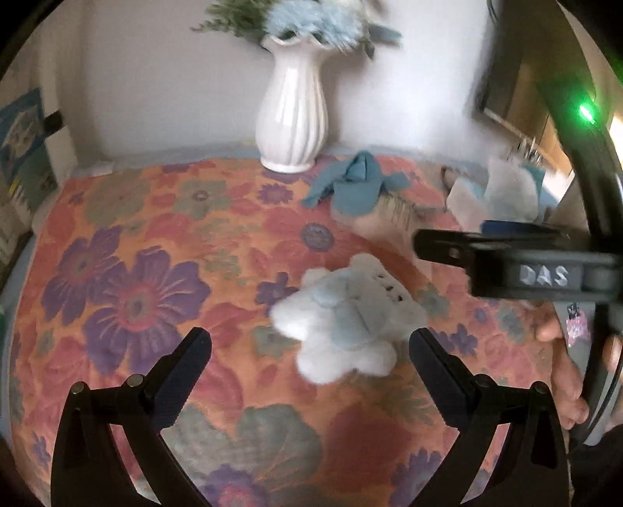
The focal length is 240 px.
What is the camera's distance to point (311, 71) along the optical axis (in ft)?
0.67

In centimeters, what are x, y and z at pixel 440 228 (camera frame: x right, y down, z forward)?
(16.2, -4.0, 26.0)

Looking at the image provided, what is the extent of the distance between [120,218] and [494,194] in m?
0.43

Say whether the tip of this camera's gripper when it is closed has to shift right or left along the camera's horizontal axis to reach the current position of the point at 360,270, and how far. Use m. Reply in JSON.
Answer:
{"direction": "right", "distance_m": 0.035}

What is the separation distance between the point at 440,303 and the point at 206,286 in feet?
0.64

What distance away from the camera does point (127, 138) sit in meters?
0.27

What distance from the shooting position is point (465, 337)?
0.543 ft

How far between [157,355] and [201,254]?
0.298ft

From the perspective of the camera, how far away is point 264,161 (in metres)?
0.29

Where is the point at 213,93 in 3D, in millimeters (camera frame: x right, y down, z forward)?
(-143, -253, 275)

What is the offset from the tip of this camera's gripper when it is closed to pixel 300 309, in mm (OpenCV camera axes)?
(-4, -7, 6)

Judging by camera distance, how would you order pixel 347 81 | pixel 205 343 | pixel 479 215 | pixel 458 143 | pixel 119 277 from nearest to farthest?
pixel 205 343 < pixel 119 277 < pixel 479 215 < pixel 347 81 < pixel 458 143

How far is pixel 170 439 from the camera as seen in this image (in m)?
0.09

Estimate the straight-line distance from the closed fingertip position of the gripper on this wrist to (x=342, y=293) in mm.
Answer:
26

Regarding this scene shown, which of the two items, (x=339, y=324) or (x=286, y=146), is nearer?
(x=339, y=324)

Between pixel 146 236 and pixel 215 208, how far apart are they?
2.96 inches

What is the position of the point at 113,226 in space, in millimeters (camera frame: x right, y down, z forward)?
(-206, -36, 189)

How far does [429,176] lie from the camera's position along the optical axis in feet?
1.15

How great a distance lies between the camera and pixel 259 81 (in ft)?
0.93

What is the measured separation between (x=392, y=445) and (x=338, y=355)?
0.243ft

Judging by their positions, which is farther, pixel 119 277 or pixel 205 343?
pixel 119 277

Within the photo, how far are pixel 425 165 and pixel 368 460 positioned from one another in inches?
17.55

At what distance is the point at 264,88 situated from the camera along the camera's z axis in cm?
29.4

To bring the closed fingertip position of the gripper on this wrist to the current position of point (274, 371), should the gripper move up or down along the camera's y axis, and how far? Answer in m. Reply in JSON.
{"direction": "down", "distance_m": 0.034}

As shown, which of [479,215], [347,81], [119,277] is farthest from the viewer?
[347,81]

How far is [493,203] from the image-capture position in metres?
0.22

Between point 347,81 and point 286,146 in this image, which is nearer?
point 286,146
